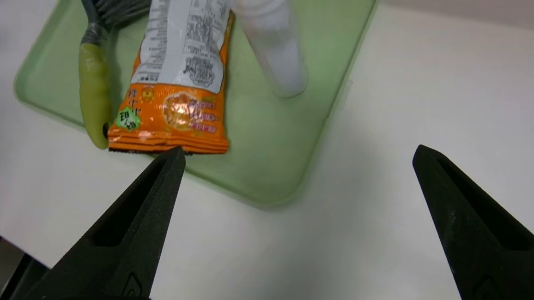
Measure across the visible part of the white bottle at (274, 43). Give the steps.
Actual size ≈ 3.3 cm
Opposite edges: (253, 51), (297, 36)
Apparent size = √((297 − 253)² + (51 − 36)²) = 46 px
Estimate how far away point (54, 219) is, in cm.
31.6
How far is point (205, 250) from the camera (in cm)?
27.0
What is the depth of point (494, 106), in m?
0.24
